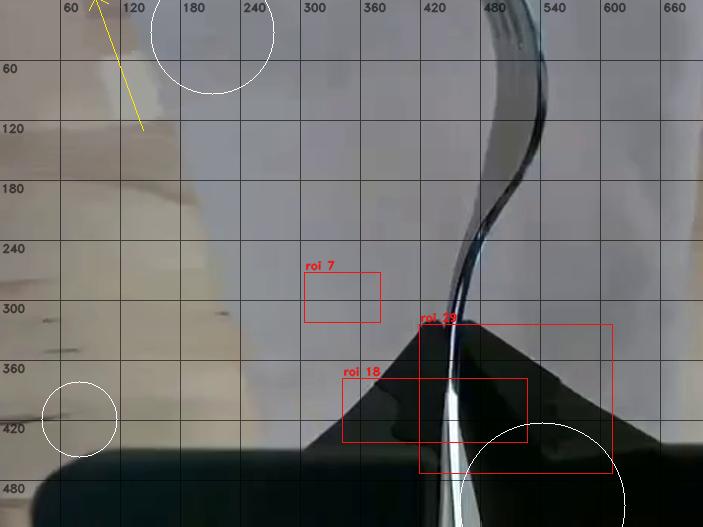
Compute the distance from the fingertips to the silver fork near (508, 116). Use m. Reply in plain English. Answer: 0.060 m in a straight line.
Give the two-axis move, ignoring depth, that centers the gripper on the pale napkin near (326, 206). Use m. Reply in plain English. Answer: 0.032 m to the left and 0.021 m up should do it.
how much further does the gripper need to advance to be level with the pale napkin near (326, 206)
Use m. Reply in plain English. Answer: 0.038 m more.
